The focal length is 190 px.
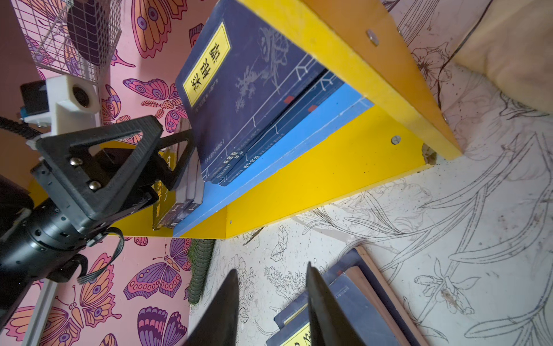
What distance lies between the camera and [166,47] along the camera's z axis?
47.4cm

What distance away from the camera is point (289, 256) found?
0.332 metres

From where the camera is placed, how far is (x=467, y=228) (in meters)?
0.164

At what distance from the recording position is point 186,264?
2.581 ft

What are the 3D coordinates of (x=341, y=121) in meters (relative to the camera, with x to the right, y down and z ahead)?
(0.045, -0.028, 0.123)

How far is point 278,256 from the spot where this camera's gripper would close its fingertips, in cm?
27.9

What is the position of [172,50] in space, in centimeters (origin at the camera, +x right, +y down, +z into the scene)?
(-24.4, -27.4, 48.2)

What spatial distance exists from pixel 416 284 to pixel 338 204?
113mm

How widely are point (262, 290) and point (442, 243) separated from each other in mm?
305

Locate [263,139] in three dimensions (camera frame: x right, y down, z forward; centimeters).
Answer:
(-0.7, -2.4, 17.1)

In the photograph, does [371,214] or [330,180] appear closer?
[371,214]

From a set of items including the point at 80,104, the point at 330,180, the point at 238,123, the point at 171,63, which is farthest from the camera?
the point at 171,63

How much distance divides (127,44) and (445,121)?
628mm

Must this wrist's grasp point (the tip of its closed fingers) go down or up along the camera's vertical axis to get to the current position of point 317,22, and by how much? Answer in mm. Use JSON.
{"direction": "up", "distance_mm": 101}

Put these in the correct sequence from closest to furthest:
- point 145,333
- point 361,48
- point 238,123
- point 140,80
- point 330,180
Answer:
1. point 361,48
2. point 238,123
3. point 330,180
4. point 140,80
5. point 145,333

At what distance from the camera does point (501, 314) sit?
142 mm

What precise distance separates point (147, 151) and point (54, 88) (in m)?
0.117

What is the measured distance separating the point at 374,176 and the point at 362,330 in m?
0.149

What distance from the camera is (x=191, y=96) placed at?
0.233 metres

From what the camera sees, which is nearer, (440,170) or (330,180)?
(440,170)

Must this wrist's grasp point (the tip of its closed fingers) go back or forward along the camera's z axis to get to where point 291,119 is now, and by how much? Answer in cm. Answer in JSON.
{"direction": "forward", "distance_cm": 5.1}

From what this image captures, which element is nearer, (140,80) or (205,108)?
(205,108)

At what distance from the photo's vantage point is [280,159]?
0.163 metres

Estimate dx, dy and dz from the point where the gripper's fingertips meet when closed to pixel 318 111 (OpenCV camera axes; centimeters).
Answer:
(3.4, -8.7, 3.9)

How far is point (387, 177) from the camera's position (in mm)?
215

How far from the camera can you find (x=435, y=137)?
146 mm

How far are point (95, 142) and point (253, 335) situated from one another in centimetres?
39.7
